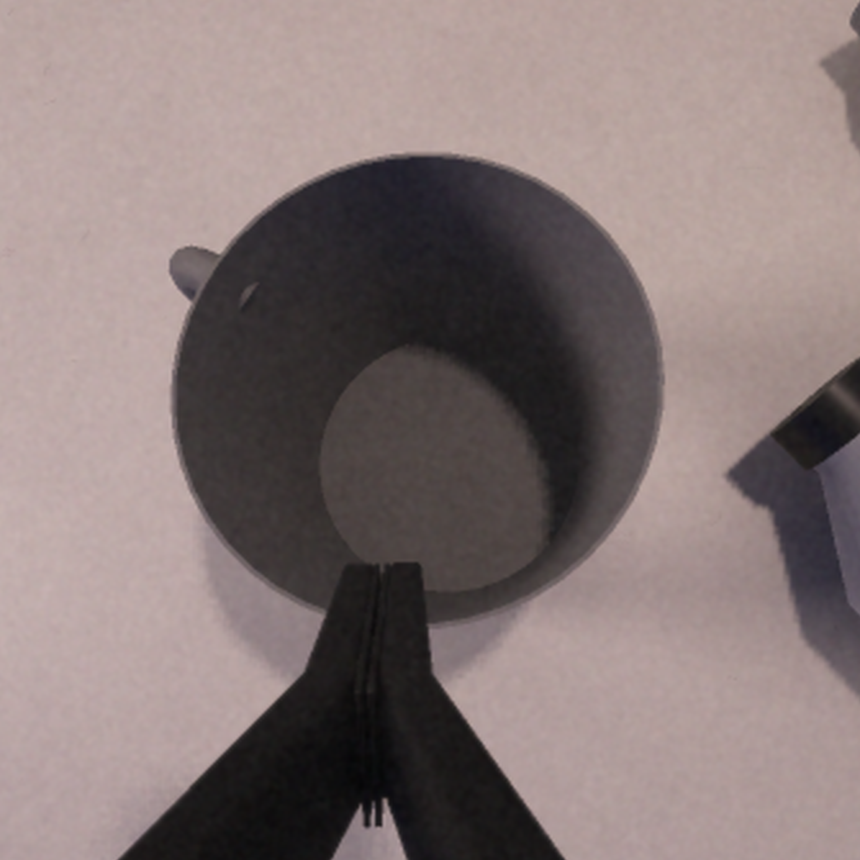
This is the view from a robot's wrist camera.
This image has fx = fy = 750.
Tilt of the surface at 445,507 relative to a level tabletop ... 0°
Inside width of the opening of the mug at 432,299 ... 9.6 cm
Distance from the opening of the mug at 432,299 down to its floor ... 8.7 cm
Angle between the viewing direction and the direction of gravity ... 15°
